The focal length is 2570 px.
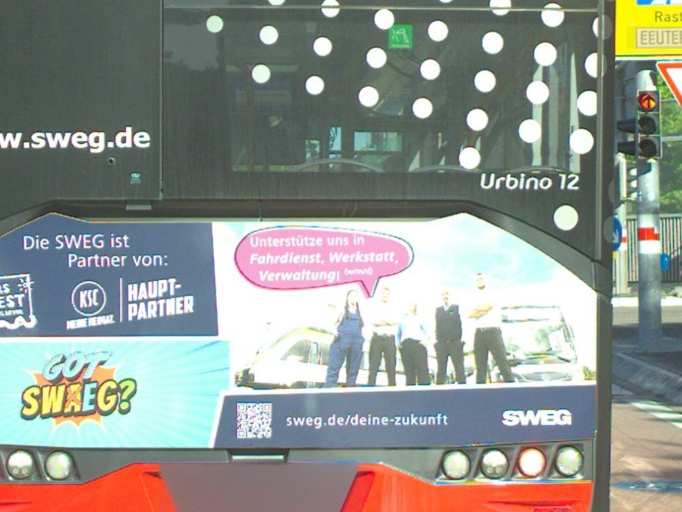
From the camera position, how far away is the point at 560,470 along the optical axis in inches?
358

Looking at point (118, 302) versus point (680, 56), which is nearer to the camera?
point (118, 302)

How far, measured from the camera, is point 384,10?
901 centimetres

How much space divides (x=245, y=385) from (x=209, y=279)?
0.39 meters

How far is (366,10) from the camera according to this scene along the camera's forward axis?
29.7 feet

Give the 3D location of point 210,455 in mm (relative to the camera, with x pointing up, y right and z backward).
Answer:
(-700, -462, -9065)

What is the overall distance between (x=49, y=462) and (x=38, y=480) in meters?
0.08

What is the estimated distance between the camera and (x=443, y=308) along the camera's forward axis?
9056 millimetres

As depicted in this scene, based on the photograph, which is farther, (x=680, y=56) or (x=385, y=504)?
(x=680, y=56)

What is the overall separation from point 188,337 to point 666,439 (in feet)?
34.7

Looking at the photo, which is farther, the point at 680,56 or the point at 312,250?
the point at 680,56

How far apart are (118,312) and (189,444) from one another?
0.52m

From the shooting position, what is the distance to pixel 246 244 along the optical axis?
904 centimetres

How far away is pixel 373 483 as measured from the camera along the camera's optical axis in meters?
9.09

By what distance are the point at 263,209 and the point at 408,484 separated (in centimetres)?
109

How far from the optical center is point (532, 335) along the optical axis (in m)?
9.10

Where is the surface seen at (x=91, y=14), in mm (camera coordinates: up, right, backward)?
(844, -879, -9058)

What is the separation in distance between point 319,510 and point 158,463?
60cm

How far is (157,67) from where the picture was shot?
29.5 feet

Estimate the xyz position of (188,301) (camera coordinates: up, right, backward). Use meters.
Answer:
(-0.16, -0.53, -9.04)

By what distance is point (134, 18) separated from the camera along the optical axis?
29.7ft
